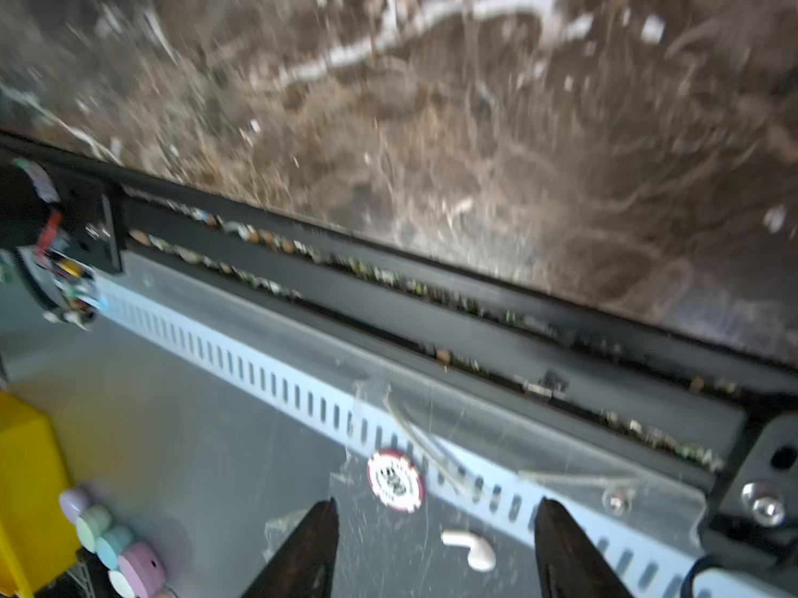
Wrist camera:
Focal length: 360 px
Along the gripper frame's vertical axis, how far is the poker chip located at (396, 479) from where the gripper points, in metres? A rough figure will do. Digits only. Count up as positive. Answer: -0.10
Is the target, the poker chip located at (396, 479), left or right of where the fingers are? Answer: left
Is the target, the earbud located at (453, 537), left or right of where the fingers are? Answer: right
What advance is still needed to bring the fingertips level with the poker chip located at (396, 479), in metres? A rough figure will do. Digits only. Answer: 0.09
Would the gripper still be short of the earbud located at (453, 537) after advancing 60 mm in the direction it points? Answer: yes
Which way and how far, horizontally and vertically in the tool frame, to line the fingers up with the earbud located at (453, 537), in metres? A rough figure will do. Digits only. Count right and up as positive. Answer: 0.01, -0.12
